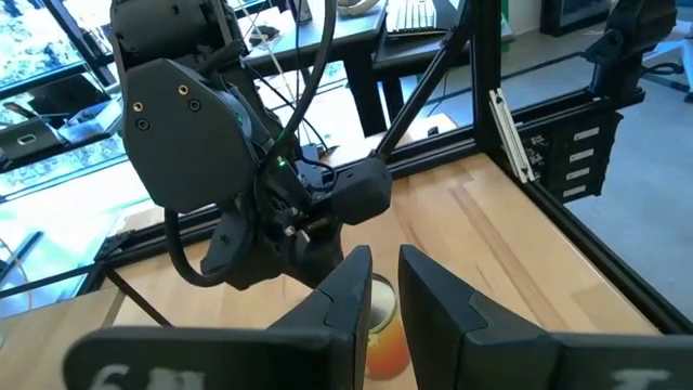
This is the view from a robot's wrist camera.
**i need the depth for the surface at (613, 72)
[cm]**
58.4

**Farther one, the surface at (534, 18) or the surface at (393, 207)?**
surface at (534, 18)

**In this picture, how far from the camera is the surface at (454, 330)? [cm]**
6.2

**How far from the camera would you say the surface at (626, 47) is? [cm]**
53.9

**Could you estimate how far the surface at (537, 42) is from the camera? [cm]**
319.3

**Work out how far the surface at (89, 143) is from the camera's viewpoint. [cm]**
162.0

**How much distance lies between the surface at (454, 330) and the surface at (534, 18), point to point? [cm]**
398.4

